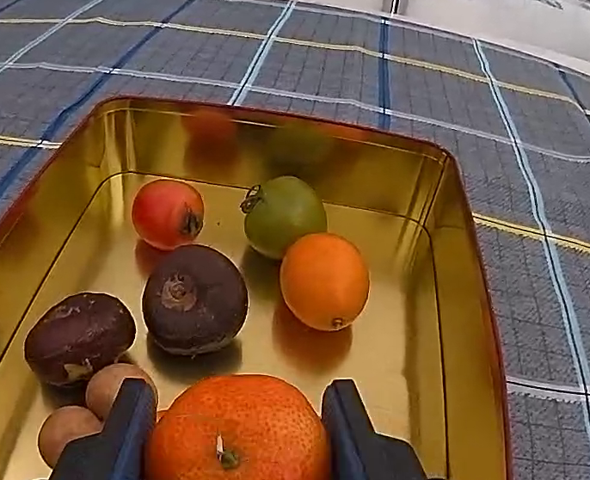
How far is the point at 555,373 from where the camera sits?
21.6 centimetres

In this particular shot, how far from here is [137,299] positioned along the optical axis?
0.215 metres

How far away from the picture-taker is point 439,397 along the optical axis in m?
0.197

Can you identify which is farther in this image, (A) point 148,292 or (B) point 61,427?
(A) point 148,292

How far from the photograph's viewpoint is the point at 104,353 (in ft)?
0.542

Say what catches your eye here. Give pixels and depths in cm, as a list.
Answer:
- red fruit [167, 215]: 22.0 cm
- small orange fruit [322, 280]: 19.9 cm
- gold-lined tin [468, 276]: 19.6 cm
- green fruit [285, 215]: 22.4 cm
- large tangerine [239, 466]: 8.4 cm

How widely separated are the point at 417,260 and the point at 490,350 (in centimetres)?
9.8

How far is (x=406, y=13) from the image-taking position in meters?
0.688

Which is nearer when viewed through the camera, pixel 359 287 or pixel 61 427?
pixel 61 427

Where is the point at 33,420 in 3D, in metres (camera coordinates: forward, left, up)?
(0.166, 0.093, -0.065)

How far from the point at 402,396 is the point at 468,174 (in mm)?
174

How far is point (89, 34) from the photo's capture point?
427mm

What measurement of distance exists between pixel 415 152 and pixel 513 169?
130mm

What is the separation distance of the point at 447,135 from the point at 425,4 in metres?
0.416

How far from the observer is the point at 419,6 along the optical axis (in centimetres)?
67.8

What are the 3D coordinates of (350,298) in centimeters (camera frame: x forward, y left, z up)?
(20.0, -2.1, -2.2)

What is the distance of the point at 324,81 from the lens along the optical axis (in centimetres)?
39.5
